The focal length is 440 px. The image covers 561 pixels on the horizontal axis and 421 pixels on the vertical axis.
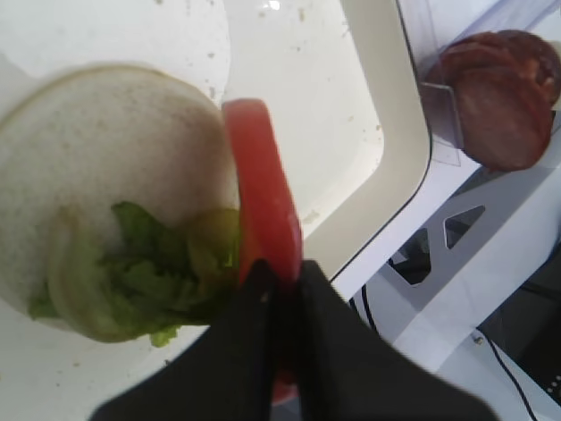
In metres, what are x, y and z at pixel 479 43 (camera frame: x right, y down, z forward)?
(0.094, -0.079, 0.205)

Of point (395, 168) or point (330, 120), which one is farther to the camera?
point (395, 168)

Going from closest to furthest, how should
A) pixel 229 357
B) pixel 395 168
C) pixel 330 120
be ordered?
pixel 229 357 < pixel 330 120 < pixel 395 168

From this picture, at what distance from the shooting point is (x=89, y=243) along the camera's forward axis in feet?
0.454

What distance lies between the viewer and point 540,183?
347mm

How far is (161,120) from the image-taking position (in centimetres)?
15.0

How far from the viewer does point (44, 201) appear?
0.450ft

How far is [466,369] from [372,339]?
549 mm

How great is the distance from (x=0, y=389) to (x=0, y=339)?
22mm

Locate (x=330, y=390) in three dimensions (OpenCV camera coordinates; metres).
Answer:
(0.007, 0.024, 0.061)

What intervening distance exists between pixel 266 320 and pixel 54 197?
0.089 metres

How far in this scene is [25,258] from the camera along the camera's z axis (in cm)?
13.9

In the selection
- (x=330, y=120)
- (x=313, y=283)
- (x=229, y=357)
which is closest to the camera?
(x=229, y=357)

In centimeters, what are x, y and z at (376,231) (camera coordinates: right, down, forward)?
(5.0, 1.1, 22.7)

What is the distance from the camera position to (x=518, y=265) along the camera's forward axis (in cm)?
42.8

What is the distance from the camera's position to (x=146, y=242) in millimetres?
152

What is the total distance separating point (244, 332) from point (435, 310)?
17.42 inches

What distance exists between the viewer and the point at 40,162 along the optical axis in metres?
0.133

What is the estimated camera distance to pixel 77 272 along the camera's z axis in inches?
5.43

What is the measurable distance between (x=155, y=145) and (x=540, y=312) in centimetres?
282.6

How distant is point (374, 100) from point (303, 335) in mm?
161

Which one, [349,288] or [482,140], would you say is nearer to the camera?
[482,140]

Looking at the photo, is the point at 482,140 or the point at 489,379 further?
the point at 489,379
